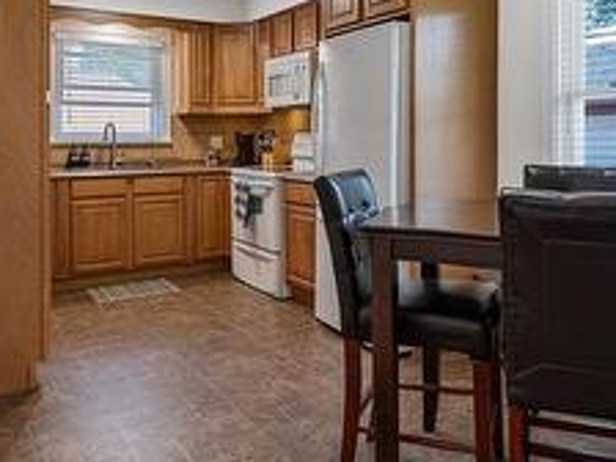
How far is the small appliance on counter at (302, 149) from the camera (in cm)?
451.2
